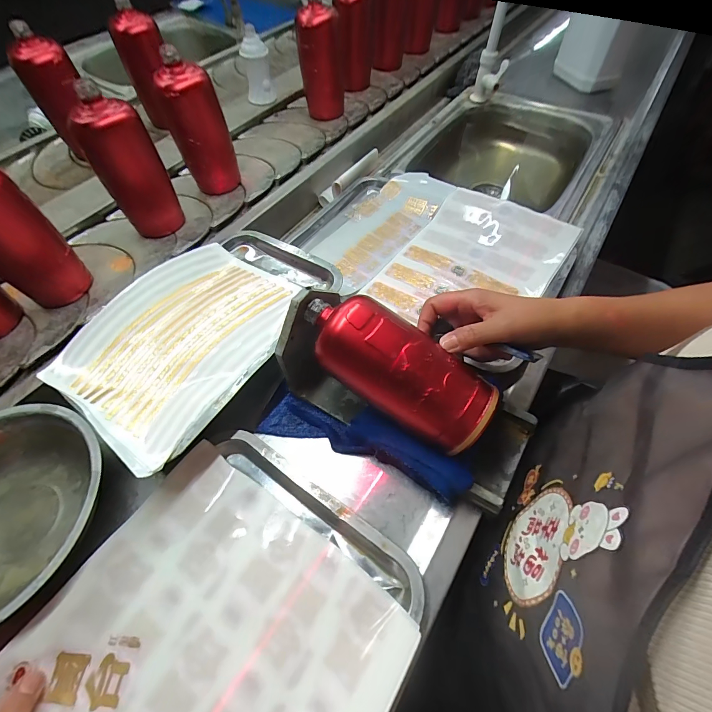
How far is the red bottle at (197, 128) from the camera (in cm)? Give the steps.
Endpoints: (168, 43), (220, 195)
True size: about 24.8 cm
Apparent size = sqrt((220 - 168)^2 + (195 - 43)^2) = 161 px
Focal length: about 350 px
Depth = focal length * true size / apparent size = 350 * 24.8 / 161 = 53.9 cm
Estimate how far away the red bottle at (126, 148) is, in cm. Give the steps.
Endpoints: (78, 79), (170, 235)
True size: about 25.7 cm
Apparent size = sqrt((170 - 78)^2 + (235 - 79)^2) = 181 px
Depth = focal length * true size / apparent size = 350 * 25.7 / 181 = 49.7 cm
